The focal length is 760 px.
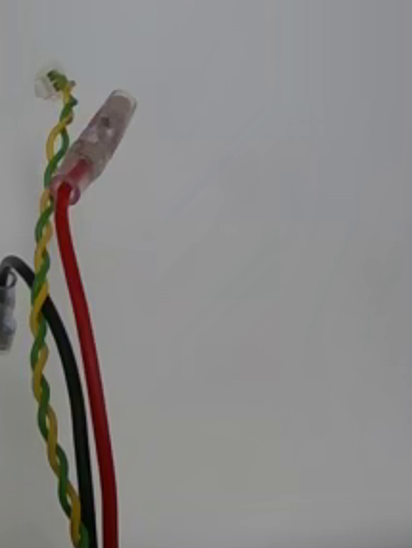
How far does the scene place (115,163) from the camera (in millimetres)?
186

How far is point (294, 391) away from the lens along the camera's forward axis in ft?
0.669

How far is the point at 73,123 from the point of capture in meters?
0.183

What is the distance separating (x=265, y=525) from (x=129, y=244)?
88 mm

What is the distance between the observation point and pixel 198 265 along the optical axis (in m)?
0.194

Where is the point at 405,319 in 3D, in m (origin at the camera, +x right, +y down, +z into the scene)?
(0.051, 0.012, 0.204)

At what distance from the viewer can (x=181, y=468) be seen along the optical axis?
20.4cm

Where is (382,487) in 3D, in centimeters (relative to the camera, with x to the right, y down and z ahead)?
(4.9, 5.9, 21.2)

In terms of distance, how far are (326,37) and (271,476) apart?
113mm

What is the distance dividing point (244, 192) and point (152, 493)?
3.33 inches

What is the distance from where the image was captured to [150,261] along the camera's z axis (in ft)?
0.630

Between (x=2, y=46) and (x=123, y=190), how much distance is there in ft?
0.144

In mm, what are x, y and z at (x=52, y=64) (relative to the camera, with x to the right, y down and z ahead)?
(-36, -49, 180)

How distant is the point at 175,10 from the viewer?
0.181m

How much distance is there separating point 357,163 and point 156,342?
66 millimetres

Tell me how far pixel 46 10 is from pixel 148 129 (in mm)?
36

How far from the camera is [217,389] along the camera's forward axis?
0.201 metres

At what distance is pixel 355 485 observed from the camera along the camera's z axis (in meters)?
0.211
